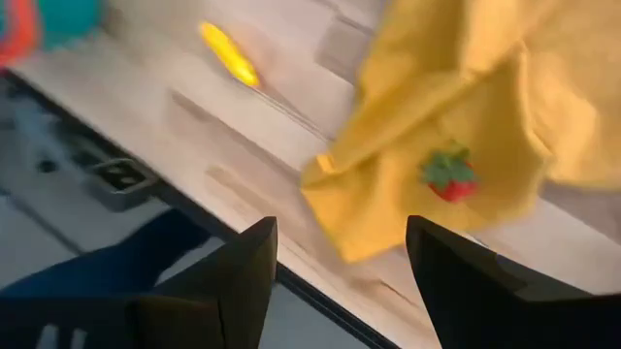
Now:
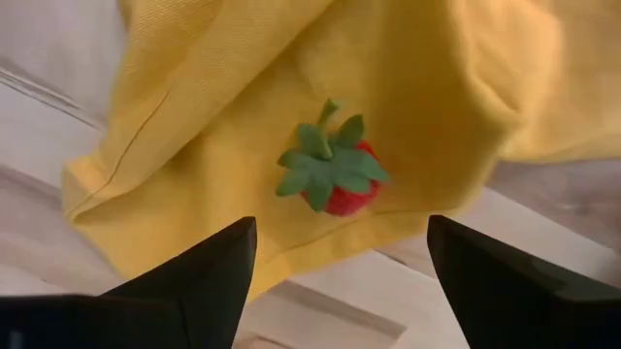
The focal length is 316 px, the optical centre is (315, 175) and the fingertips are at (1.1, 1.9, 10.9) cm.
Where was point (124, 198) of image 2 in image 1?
[335, 178]
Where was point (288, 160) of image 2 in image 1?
[424, 167]
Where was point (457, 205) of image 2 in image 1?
[516, 205]
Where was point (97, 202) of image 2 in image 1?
[325, 176]
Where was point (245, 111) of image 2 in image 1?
[403, 143]
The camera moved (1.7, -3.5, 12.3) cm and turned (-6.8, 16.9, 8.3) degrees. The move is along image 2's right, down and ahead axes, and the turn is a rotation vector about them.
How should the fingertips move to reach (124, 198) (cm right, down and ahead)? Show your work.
Match in image 1: (335, 178)
Lens distortion: small
Without the rotation = (335, 178) rotated by (6.8, -16.9, -8.3) degrees = (238, 144)
Parallax in x = 238 - 124 = 114 px
Pixels from centre = 238 - 315 = -77 px
Depth = (focal length * move right - pixels from centre * move ahead) / parallax = (316 * 1.7 - (-77) * 12.3) / 114 = (537.2 - (-947.1)) / 114 = 1484.3 / 114 = 13.0 cm
Right of the camera ≈ -8.0 cm
Down from the camera ≈ 1.0 cm
Offset = (right, down, depth) - fingertips = (-8.0, 1.0, 13.0) - (1.1, 1.9, 10.9) = (-9.1, -0.9, 2.1) cm
Between the fingers? no
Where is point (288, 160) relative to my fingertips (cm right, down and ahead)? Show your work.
Match in image 1: (424, 167)
Lens distortion: small
Without the rotation = (424, 167) rotated by (6.8, -16.9, -8.3) degrees = (323, 122)
Parallax in y = 122 - 160 = -38 px
Pixels from centre = 122 - 175 = -53 px
Depth = (focal length * move down - pixels from centre * move ahead) / parallax = (316 * (-3.5) - (-53) * 12.3) / (-38) = (-1106 - (-651.9)) / (-38) = -454.1 / (-38) = 12.0 cm
Right of the camera = (x - centre x) * depth / focal length = (288 - 315) * 12.0 / 316 = -1.0 cm
Down from the camera = (y - centre y) * depth / focal length = (160 - 175) * 12.0 / 316 = -0.6 cm
Offset = (right, down, depth) - fingertips = (-1.0, -0.6, 12.0) - (1.1, 1.9, 10.9) = (-2.1, -2.5, 1.1) cm
Between the fingers? no
